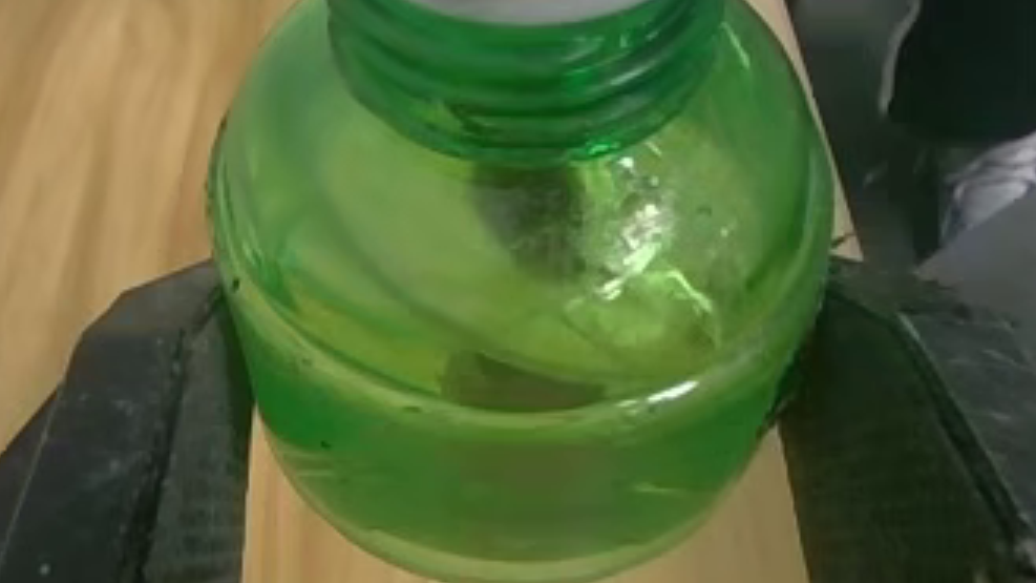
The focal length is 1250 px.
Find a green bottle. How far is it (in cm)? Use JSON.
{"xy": [518, 190], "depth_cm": 7.5}
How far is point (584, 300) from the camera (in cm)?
7.6
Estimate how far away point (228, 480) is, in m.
0.085
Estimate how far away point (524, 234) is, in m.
0.076
